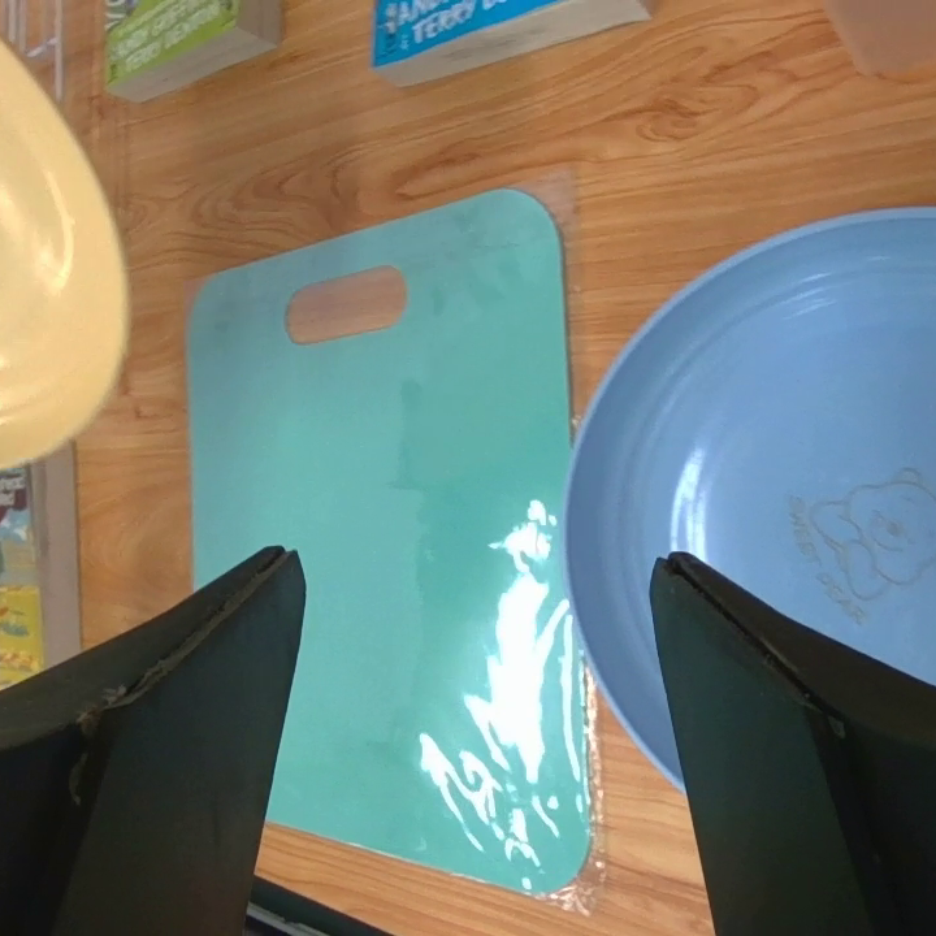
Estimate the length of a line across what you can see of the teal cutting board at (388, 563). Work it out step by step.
Actual size ≈ 30.4 cm
Edges: (365, 230), (409, 862)
Size in pixels = √((409 − 365)² + (862 − 230)²) = 634 px
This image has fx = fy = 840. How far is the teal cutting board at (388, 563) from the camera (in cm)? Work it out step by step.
Depth = focal length × actual size ÷ size in pixels = 840 × 30.4 ÷ 634 = 40.3 cm
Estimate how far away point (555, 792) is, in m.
0.349
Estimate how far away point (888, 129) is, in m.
0.277
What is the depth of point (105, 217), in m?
0.273
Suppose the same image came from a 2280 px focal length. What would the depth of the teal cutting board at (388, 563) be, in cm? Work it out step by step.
Depth = focal length × actual size ÷ size in pixels = 2280 × 30.4 ÷ 634 = 109.3 cm
